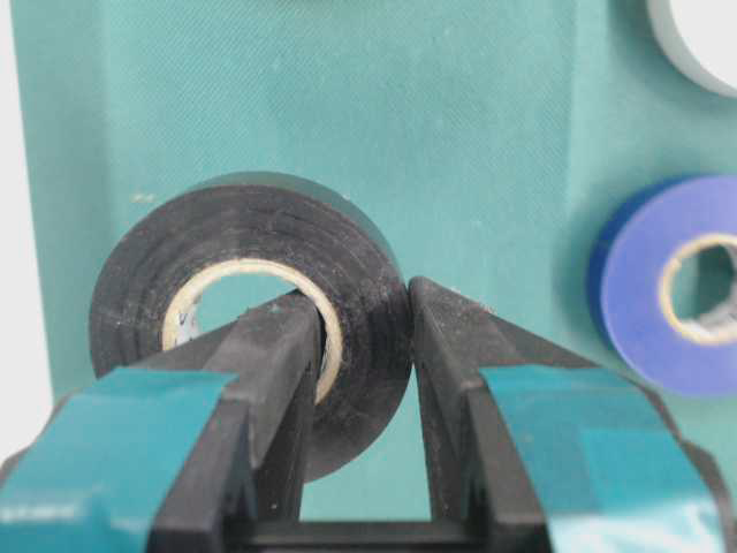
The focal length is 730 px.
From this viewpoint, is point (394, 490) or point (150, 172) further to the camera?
point (394, 490)

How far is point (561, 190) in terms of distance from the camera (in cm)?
25.1

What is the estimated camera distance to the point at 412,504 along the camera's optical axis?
0.274m

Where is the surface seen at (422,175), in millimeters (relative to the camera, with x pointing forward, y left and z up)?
(250, -22, 32)

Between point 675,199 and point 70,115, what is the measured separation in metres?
0.200

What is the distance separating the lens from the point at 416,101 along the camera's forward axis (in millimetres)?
245

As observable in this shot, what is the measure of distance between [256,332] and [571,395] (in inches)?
2.02

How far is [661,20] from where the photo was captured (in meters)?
0.232

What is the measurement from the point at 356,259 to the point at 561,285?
0.142 metres

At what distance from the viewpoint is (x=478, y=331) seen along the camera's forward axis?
0.388 feet

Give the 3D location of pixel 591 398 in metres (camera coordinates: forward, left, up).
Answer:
(0.094, -0.030, -0.016)

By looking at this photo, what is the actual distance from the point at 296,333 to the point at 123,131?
0.154 metres

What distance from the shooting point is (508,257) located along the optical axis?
25.6 centimetres

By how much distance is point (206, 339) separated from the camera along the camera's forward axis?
0.383 ft

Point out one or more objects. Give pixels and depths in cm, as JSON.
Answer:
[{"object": "black tape roll", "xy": [366, 294], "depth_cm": 13.8}]

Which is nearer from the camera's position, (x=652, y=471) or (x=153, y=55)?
(x=652, y=471)

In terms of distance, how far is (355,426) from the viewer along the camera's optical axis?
0.146 meters

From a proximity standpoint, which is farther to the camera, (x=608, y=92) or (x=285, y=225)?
(x=608, y=92)
